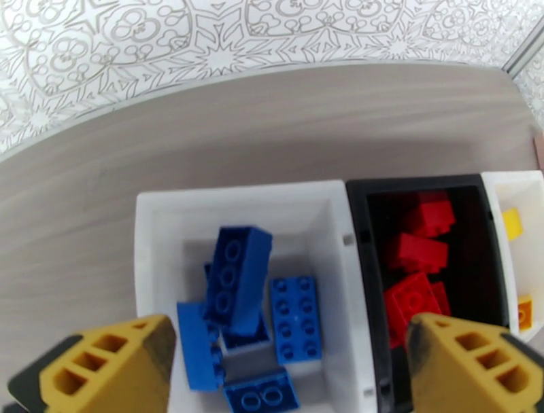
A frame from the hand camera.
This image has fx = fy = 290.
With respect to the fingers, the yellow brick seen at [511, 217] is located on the right.
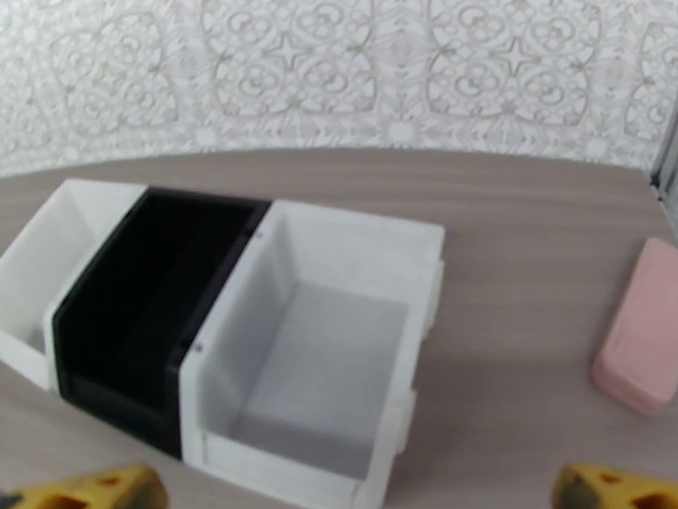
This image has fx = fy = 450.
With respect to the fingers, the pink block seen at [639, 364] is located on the right.
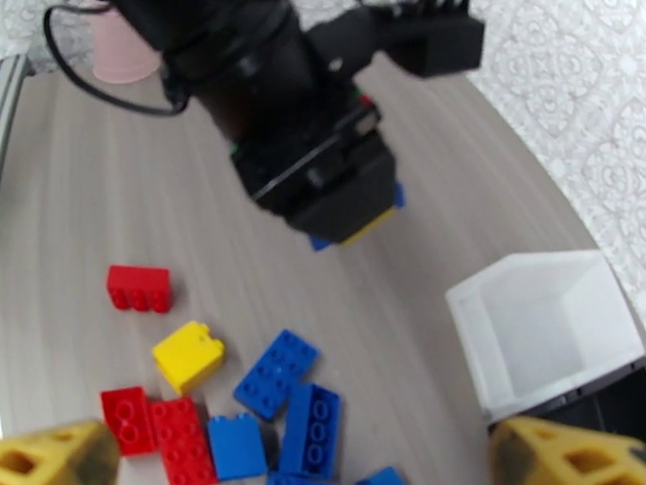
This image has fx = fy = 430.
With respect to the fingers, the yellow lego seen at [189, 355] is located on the left.
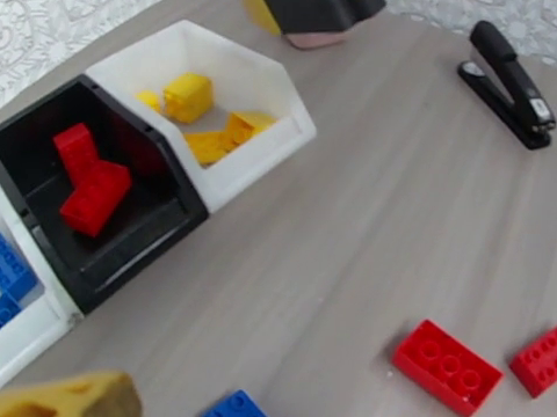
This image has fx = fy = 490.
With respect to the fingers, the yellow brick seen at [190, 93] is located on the left.
